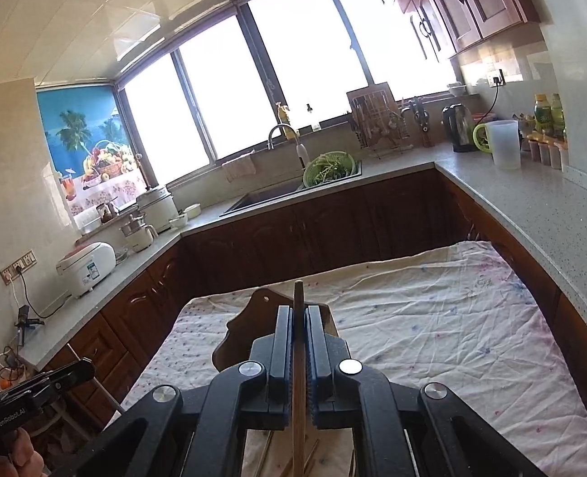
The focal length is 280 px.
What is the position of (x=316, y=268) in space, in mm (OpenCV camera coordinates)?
(122, 162, 1494)

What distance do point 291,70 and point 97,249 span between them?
1706 millimetres

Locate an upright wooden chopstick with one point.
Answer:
(298, 406)

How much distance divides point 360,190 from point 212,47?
168.5 centimetres

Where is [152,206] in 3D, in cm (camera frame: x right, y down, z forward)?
(-98.3, -22.8, 176.6)

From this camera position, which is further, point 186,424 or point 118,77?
point 118,77

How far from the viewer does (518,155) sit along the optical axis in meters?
0.69

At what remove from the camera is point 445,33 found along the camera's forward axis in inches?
35.01

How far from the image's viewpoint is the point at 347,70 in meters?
1.66

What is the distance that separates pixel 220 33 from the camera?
5.596ft

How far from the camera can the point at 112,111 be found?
6.336 feet

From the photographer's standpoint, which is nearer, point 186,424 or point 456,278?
point 186,424

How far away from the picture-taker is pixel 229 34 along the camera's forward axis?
5.578 feet

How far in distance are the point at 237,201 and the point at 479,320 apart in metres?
1.62

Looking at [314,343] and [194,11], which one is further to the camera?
[194,11]

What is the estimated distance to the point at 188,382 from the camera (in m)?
0.47

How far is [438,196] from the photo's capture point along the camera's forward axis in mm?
1172

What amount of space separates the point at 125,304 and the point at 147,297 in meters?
0.15
